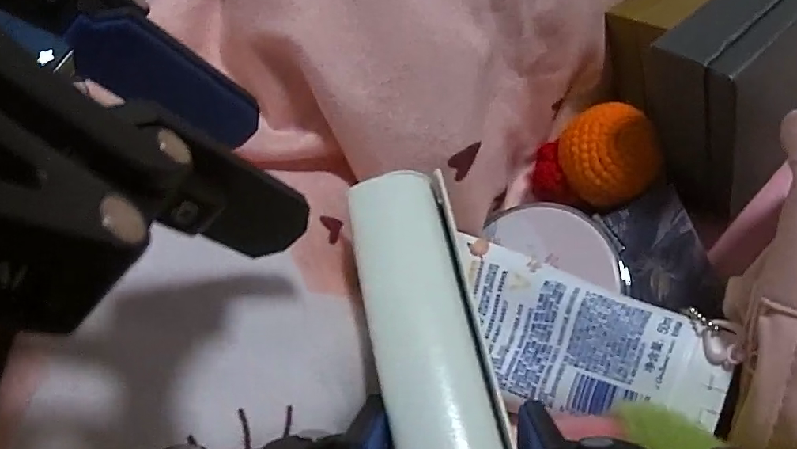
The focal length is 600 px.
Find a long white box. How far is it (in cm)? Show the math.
Location: (421, 342)
Edge pixels: (378, 381), (487, 358)
Size in the image = √((487 - 378)² + (381 - 358)²) = 111 px
Physical size ≈ 2.6 cm
Distance from the camera = focal length · physical size / size in the image = 600 · 2.6 / 111 = 14.1 cm
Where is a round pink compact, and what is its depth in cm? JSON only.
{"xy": [547, 239], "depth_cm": 22.1}
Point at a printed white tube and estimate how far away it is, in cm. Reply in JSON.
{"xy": [571, 334], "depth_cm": 18.6}
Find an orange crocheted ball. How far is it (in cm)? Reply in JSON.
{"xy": [610, 152], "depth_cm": 21.9}
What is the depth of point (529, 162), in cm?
24.6
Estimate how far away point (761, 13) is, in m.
0.177
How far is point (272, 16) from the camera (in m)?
0.174
